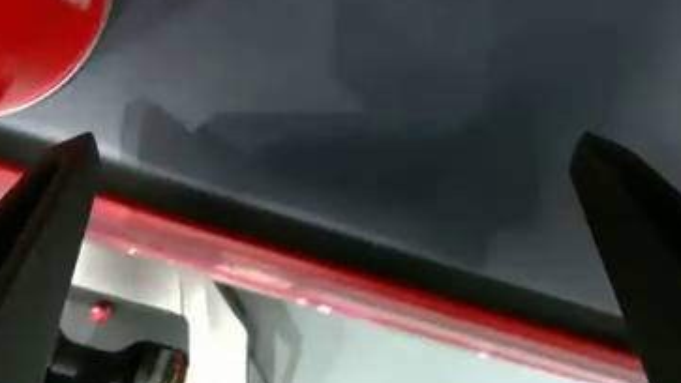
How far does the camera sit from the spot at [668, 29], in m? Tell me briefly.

From the lens, the spot at [668, 29] is about 0.163m away.

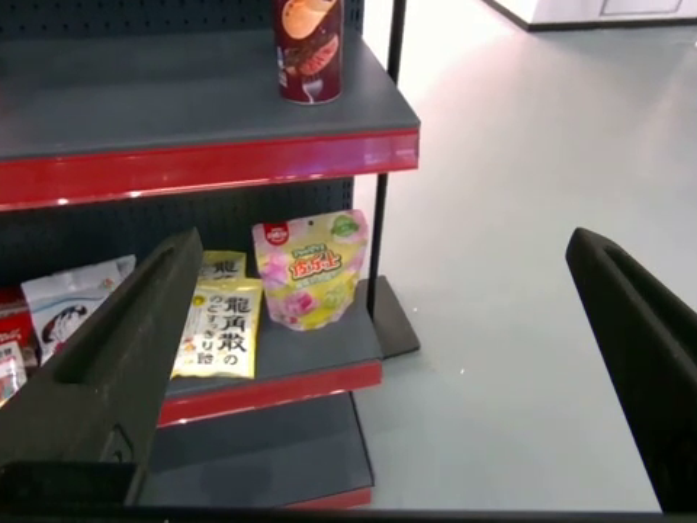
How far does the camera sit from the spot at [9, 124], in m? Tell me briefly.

From the lens, the spot at [9, 124] is about 0.440m away.

